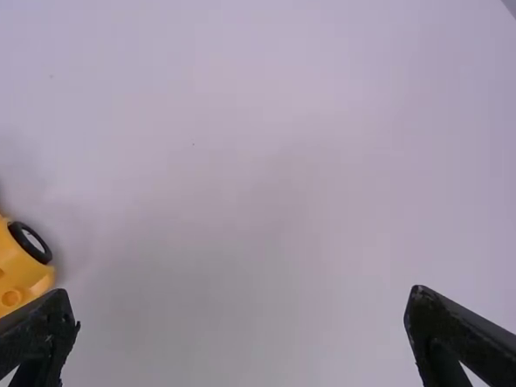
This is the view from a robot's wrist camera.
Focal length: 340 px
Query: Does the yellow car lie closer than 160 mm to the tips of the claw?
Options: Yes | No
Result: Yes
